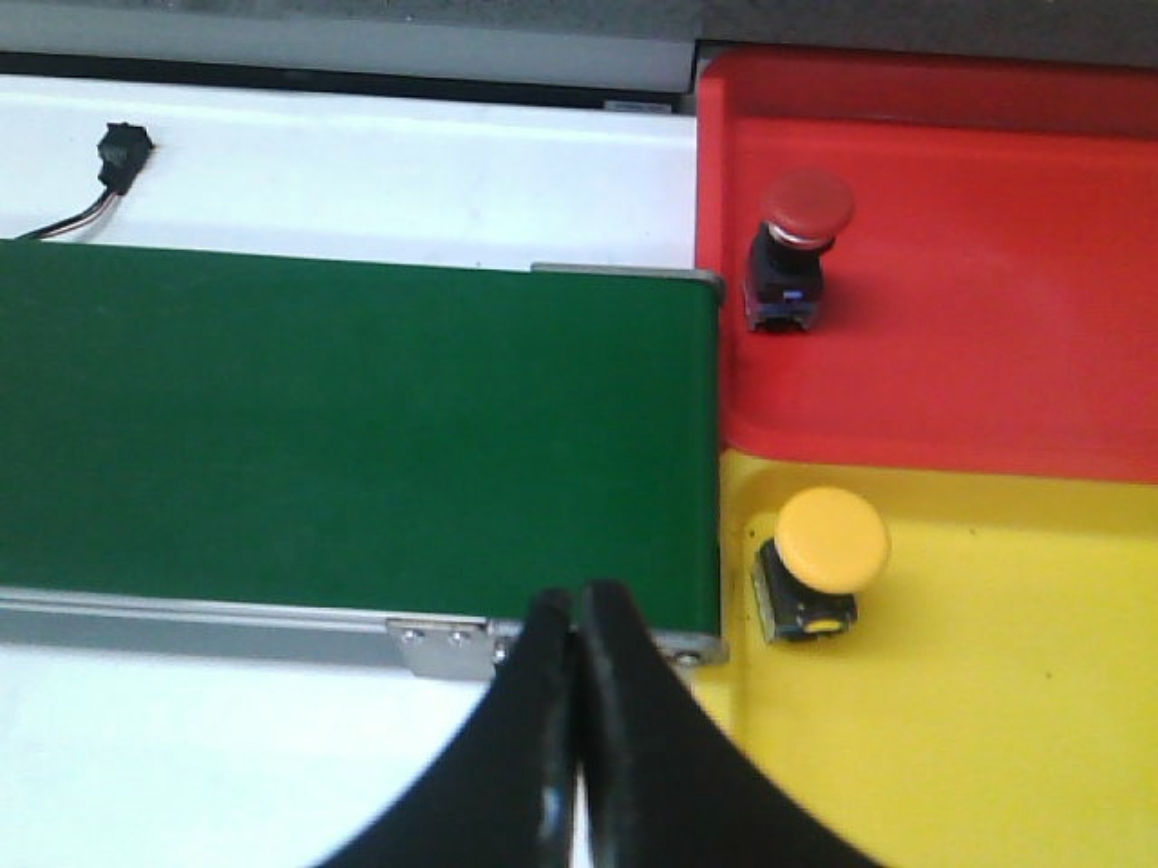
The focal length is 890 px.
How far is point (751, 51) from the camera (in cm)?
47.8
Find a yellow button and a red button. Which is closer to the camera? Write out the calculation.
Yellow button: pixel (829, 532), depth: about 29.8 cm
Red button: pixel (806, 199), depth: about 37.2 cm
Compare the depths: 29.8 < 37.2
Closer to the camera: yellow button
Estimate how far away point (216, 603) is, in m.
0.297
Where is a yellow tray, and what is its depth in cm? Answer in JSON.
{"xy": [974, 727], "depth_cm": 33.8}
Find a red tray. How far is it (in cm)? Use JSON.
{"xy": [983, 339], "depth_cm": 42.7}
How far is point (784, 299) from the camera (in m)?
0.404
